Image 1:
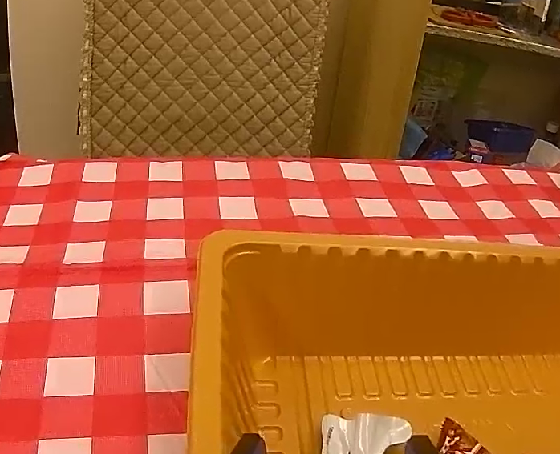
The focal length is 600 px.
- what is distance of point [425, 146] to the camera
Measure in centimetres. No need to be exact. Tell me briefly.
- Depth: 109 centimeters.
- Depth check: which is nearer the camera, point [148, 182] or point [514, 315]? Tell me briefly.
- I'd say point [514, 315].
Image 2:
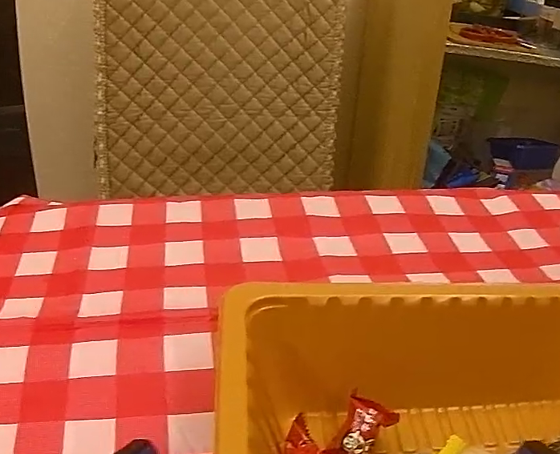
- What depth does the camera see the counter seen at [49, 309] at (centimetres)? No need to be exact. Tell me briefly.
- Roughly 36 centimeters from the viewpoint.
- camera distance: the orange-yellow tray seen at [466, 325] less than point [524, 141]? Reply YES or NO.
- YES
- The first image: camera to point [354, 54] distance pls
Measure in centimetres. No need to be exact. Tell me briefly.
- That's 118 centimeters.
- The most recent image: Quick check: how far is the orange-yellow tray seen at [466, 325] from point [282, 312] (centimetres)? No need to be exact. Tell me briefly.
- Around 9 centimeters, point to point.
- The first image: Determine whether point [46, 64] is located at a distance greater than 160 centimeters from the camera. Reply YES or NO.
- NO
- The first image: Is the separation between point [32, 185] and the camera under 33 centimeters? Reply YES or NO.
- NO
